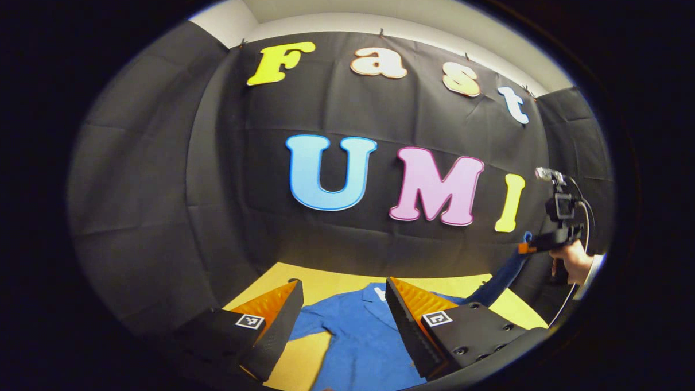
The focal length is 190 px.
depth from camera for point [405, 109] 0.626 m
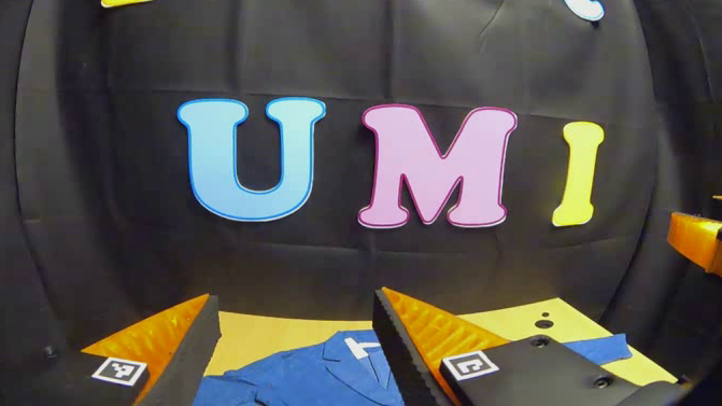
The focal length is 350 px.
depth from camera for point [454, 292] 0.867 m
